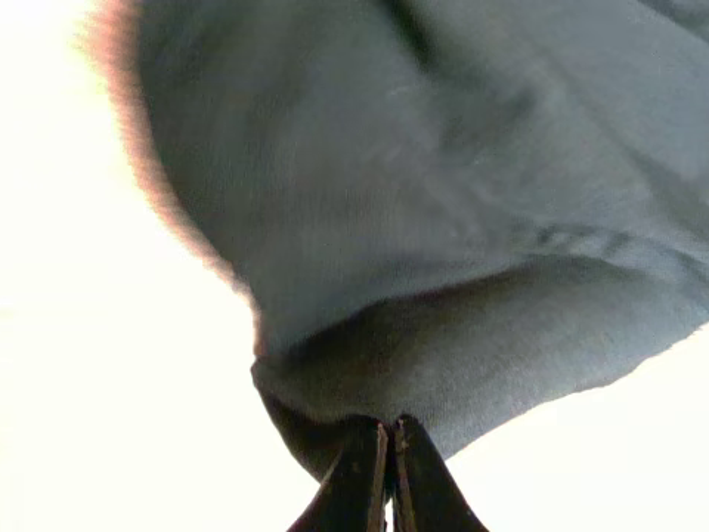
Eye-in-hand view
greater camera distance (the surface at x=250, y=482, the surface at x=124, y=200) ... the surface at x=250, y=482
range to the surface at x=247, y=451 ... 21 centimeters
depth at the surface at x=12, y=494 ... 19 centimeters
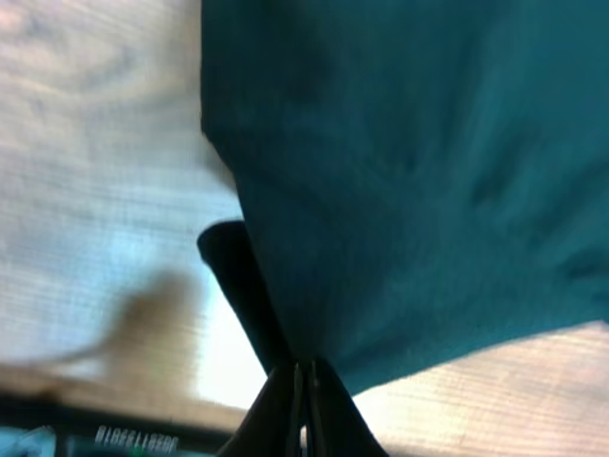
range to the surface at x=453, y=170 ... 22 centimeters
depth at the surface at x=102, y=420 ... 25 centimeters
